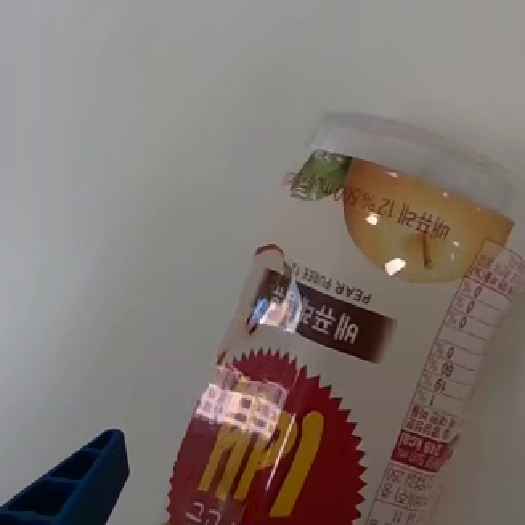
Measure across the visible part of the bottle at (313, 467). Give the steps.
Physical size ≈ 6.0 cm
Edge pixels: (190, 420), (430, 512)
Size in pixels = √((430 − 190)² + (512 − 420)²) = 257 px
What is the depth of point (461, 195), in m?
0.13
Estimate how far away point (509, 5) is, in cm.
19.9
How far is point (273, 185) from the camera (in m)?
0.22
